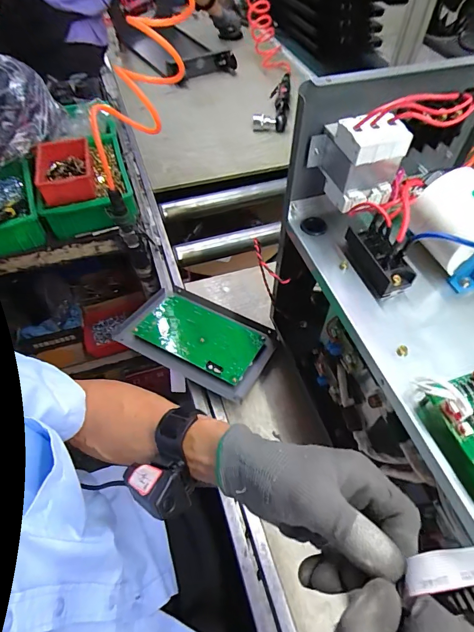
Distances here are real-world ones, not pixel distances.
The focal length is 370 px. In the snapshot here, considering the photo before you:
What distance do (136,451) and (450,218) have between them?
1.225 feet

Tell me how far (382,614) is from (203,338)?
43.4cm

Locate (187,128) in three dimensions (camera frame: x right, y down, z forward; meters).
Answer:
(-0.129, -0.482, 0.965)

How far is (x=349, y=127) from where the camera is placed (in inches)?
13.40

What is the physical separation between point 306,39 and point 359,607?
5.588 ft

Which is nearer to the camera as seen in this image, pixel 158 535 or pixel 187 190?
pixel 158 535

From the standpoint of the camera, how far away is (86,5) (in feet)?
3.51

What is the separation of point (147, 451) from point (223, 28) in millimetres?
1435

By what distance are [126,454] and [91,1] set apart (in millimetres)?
1263

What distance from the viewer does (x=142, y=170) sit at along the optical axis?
2.972ft

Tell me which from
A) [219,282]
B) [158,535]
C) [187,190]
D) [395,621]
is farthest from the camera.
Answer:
[187,190]

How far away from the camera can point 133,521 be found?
52.5cm

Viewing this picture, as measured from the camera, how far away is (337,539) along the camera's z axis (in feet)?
0.74

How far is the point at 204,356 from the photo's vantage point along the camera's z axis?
1.875 feet

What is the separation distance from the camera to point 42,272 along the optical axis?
1.09 m

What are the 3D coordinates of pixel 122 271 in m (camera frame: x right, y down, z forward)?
(-0.341, -0.132, 1.114)

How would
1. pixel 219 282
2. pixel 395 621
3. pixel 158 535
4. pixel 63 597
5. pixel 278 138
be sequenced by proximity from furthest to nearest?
pixel 278 138
pixel 219 282
pixel 158 535
pixel 63 597
pixel 395 621

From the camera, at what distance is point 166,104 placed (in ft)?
3.64

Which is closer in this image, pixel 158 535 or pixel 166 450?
pixel 166 450

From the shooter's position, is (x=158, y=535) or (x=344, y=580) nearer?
(x=344, y=580)

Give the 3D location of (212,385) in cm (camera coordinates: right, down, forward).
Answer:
(-3.6, 10.1, 54.6)

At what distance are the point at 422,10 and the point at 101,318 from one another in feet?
3.46

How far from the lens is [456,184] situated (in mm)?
353
